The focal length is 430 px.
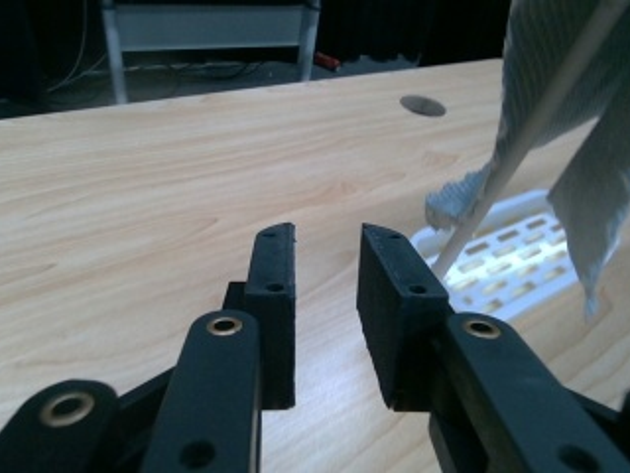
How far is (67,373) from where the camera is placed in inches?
7.24

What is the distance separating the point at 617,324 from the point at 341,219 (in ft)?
0.58

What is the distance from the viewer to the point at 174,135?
13.55 inches

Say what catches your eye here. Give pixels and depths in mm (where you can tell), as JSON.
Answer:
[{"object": "thin rod", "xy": [548, 109]}, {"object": "tray", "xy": [506, 261], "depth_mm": 275}, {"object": "cloth", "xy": [625, 89]}]

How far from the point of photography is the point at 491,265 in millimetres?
270

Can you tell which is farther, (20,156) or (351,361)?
(20,156)

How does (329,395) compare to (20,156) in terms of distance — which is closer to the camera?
(329,395)

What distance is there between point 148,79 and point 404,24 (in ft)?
4.80

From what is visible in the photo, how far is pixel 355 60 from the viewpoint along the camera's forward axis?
2.41m

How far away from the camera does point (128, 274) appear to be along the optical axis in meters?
0.23

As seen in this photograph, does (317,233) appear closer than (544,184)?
Yes

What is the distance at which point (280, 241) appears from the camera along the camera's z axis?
97 millimetres

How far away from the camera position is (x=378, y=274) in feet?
0.29

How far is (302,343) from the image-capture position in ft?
0.72

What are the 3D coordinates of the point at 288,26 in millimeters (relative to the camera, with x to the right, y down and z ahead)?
(-106, -815, 1654)

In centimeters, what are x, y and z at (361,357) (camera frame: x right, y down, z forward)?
(2.3, 6.2, 21.9)

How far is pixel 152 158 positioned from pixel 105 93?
1.58 m

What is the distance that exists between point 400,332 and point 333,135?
0.33 meters
